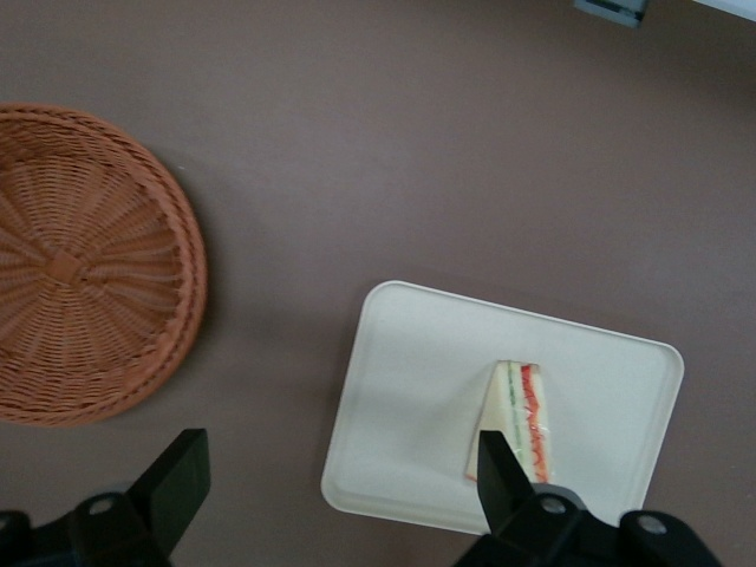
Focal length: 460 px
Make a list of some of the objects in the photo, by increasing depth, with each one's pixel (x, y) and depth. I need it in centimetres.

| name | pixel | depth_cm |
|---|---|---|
| brown wicker basket | [103, 278] | 45.3 |
| white rectangular tray | [423, 359] | 50.1 |

